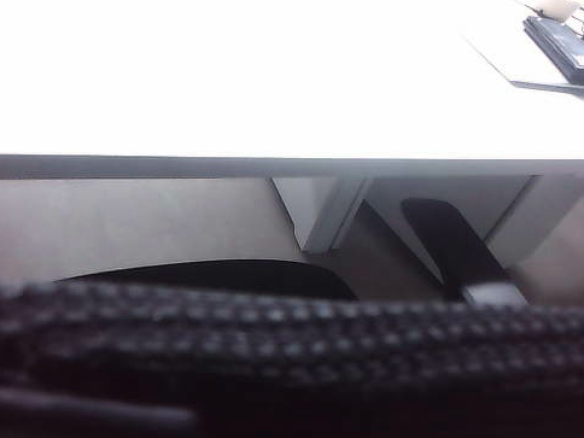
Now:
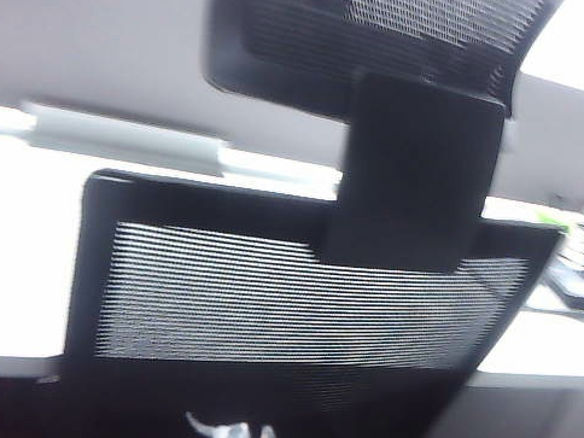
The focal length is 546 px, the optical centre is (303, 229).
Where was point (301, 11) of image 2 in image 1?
out of view
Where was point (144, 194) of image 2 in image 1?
out of view
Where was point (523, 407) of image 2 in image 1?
[492, 188]
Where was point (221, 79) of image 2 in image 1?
out of view
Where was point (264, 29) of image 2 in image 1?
out of view
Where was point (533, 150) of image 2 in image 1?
out of view
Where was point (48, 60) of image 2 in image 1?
out of view
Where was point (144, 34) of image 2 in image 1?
out of view
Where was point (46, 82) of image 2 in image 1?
out of view
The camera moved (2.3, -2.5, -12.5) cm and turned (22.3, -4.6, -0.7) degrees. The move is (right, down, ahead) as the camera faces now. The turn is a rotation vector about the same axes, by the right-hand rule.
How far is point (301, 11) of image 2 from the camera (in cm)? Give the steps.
Match in image 1: out of view, so can't triangulate
Estimated depth: about 36.1 cm
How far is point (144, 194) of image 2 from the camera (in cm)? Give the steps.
Match in image 1: out of view, so can't triangulate
Estimated depth: about 35.7 cm
